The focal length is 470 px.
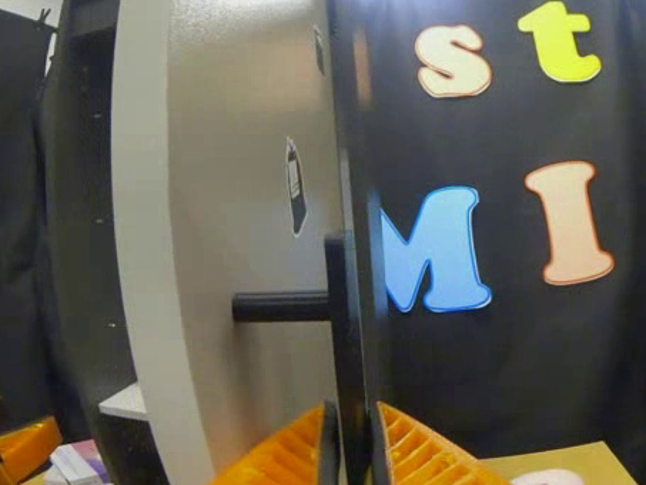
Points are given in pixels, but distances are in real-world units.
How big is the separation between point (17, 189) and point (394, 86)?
1.057 metres

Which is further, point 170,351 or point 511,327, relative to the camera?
point 511,327

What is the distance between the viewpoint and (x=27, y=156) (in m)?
1.107

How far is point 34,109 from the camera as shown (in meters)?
1.168

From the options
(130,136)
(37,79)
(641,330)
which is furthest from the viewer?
(37,79)

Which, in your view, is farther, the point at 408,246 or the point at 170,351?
the point at 408,246

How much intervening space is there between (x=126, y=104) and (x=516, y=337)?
3.277 ft

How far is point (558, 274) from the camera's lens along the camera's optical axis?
91.0 centimetres

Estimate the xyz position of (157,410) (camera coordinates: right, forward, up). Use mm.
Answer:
(-42, 103, -49)

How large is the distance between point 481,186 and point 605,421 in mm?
724

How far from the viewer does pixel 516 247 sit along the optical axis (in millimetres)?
941

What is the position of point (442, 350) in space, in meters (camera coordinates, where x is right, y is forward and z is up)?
(0.264, 0.975, -0.277)

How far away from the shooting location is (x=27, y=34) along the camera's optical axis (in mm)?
1181

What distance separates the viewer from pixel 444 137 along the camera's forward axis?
39.54 inches

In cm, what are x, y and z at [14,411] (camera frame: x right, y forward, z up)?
(-72.8, 83.3, -47.2)

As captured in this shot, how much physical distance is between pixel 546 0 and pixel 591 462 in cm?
128.1

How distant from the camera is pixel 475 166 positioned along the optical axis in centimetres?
98.0

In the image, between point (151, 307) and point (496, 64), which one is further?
point (496, 64)

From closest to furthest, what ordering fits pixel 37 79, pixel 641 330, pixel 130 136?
pixel 130 136, pixel 641 330, pixel 37 79

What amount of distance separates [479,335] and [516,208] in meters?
0.330

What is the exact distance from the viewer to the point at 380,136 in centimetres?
103.9

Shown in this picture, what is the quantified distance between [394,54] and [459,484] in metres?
1.142

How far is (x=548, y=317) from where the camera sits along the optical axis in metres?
0.913
